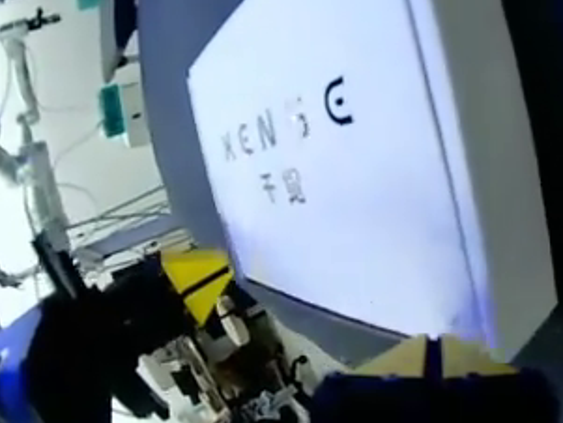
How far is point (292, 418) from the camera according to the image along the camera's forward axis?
2591 mm

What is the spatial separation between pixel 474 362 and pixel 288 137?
0.101 metres

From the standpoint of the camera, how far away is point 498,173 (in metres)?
0.087

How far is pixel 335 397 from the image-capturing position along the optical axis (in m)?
0.075

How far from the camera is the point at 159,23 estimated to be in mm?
487

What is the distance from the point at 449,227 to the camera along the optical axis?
0.302ft

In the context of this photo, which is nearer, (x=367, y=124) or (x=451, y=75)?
(x=451, y=75)

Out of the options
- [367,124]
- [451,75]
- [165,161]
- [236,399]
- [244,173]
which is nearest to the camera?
[451,75]

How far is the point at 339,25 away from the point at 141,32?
2.169ft

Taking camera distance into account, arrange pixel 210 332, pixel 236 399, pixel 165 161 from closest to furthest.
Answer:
pixel 165 161 → pixel 236 399 → pixel 210 332

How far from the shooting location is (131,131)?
2610mm

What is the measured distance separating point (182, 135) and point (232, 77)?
1.046ft

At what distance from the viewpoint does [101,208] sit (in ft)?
9.674

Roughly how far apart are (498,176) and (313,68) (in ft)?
0.219

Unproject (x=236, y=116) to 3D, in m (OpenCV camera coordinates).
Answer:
(-0.024, -0.045, 0.189)

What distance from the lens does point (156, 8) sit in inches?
19.62

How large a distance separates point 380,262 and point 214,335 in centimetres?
308.0

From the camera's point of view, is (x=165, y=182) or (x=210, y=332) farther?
(x=210, y=332)

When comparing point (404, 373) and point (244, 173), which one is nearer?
point (404, 373)

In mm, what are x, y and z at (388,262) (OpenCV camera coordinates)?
(33, 16, 120)

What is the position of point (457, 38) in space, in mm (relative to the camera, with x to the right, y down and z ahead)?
(40, -42, 80)

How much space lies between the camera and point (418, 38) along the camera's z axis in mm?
81

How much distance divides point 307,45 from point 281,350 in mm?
3242
